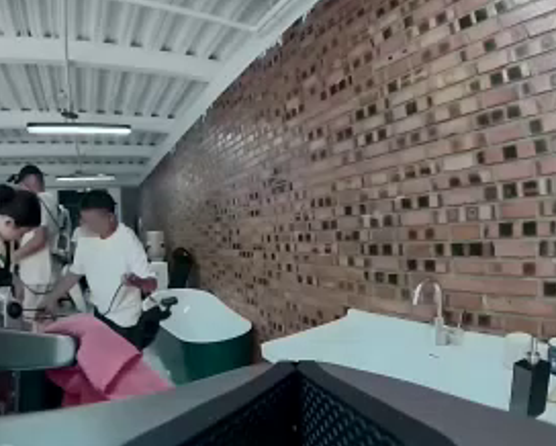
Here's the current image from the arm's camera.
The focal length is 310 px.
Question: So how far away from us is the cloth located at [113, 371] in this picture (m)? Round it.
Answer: 0.21

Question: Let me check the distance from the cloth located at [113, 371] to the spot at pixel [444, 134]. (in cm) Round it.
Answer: 115

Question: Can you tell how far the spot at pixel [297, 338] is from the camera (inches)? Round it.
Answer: 48

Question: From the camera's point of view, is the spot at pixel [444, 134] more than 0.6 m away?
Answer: yes

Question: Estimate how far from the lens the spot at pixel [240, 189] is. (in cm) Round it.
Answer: 243

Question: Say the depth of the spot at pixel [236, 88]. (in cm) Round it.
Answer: 243

